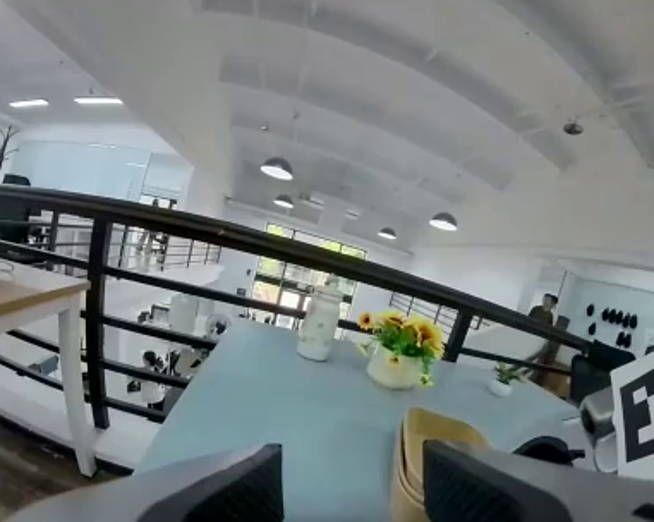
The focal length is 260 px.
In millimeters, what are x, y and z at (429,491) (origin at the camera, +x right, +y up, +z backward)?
(36, -80, -64)

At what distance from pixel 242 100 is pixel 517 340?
5.54m

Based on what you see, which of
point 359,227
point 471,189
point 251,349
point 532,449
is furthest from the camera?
point 359,227

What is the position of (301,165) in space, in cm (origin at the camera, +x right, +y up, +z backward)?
(-55.8, 204.2, -561.3)

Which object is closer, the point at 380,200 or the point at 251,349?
the point at 251,349

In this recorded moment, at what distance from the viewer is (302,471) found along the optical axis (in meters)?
0.22

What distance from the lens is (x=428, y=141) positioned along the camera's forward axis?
161.84 inches

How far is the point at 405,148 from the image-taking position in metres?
4.41

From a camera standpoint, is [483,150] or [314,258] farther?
[483,150]

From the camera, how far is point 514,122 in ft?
10.13

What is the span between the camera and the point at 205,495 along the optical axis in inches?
1.82

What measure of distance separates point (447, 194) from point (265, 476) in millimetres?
5867

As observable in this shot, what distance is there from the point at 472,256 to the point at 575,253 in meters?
2.26

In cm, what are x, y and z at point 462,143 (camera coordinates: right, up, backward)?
(211.9, 199.3, -386.3)

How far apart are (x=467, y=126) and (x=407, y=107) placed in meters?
0.93

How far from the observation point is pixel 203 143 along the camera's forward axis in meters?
4.35

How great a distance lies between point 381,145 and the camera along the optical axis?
451.0 cm

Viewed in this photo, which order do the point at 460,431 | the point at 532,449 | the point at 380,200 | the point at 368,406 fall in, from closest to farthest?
the point at 532,449 < the point at 460,431 < the point at 368,406 < the point at 380,200

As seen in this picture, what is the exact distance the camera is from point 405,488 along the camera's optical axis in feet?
0.55

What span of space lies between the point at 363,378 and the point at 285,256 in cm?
46.7

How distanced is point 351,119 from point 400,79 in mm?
1105

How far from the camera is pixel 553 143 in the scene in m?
3.01

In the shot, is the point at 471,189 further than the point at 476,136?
Yes
